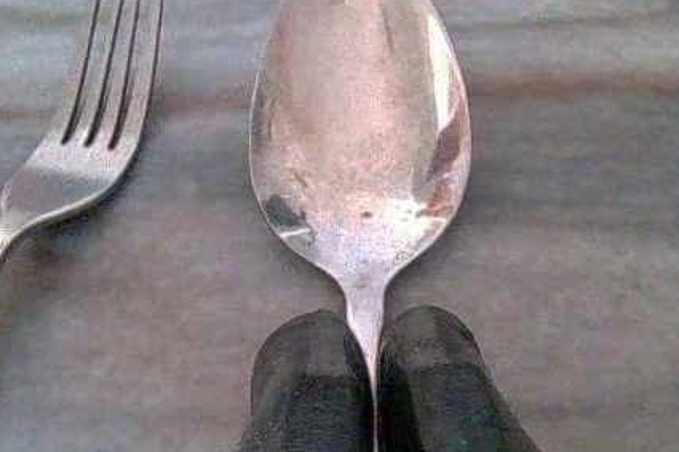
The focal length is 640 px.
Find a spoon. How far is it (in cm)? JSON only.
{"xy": [358, 112], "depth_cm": 12.4}
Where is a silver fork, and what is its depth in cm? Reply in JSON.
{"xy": [88, 146], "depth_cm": 12.8}
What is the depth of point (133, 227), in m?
0.12
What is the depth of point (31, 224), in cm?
11.5
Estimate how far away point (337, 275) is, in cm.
11.4
